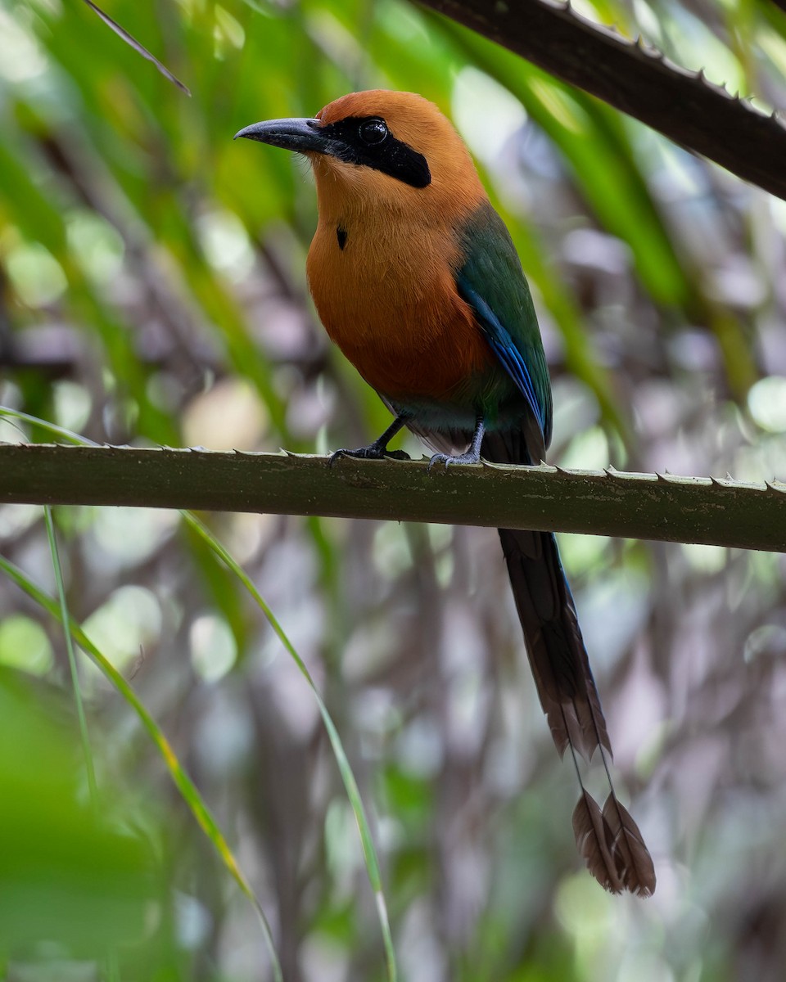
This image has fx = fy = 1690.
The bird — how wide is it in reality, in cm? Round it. 12 cm
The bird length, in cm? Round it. 42 cm
